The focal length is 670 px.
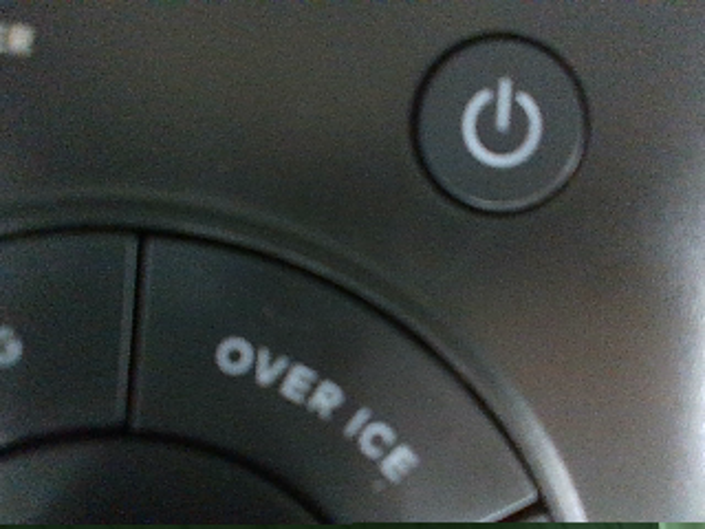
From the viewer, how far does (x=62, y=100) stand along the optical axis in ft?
0.145

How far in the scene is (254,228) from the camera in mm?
45

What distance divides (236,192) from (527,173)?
0.066ft

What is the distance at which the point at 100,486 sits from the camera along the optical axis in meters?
0.045

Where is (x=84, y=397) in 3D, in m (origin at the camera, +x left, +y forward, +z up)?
(0.018, 0.044, -0.009)

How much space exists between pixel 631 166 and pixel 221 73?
0.029 meters

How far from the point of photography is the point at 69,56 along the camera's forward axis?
0.044 m

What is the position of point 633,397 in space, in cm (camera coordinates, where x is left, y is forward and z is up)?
(-2.0, 4.9, -1.0)

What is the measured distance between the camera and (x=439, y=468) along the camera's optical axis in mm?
47

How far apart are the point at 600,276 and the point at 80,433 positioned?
37mm

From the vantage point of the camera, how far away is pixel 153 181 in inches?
1.76

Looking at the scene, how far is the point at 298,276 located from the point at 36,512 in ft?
0.075

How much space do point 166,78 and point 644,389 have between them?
1.57 inches

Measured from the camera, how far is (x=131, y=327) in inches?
1.75

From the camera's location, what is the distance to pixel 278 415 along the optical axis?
0.150ft

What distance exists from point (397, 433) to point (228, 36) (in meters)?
0.029

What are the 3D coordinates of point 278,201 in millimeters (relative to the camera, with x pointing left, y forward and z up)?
(6, 46, 4)

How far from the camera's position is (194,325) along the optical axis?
0.045 metres
